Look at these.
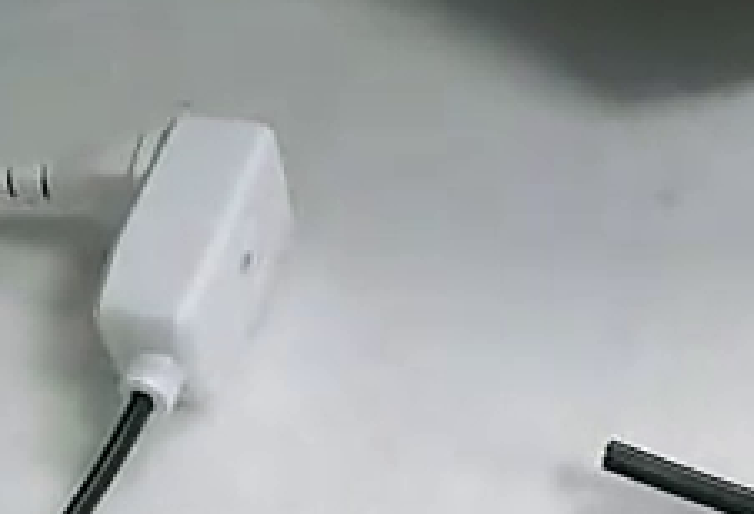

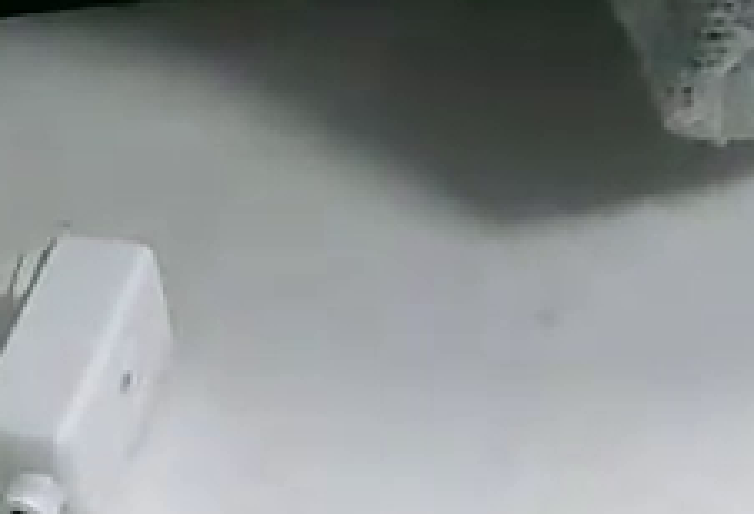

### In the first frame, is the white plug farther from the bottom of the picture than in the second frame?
Yes.

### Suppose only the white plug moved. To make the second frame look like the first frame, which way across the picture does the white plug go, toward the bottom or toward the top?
Toward the top.

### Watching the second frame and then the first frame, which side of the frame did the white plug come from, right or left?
Left.

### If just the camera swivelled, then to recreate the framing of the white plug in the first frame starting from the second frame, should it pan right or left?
Left.

